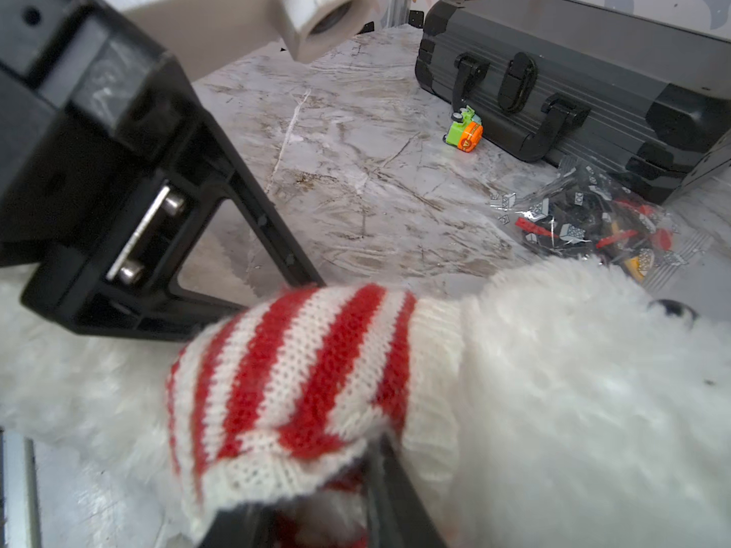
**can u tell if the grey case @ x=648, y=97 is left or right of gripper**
right

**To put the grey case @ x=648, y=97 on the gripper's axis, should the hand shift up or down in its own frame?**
up

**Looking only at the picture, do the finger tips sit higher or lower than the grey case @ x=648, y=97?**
lower

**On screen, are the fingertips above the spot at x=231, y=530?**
yes

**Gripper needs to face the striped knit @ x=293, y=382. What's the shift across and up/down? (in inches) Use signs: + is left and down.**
0.2, -1.2

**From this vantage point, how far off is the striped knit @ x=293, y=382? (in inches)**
2.9

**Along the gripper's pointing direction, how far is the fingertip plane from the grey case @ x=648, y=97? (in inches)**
9.5

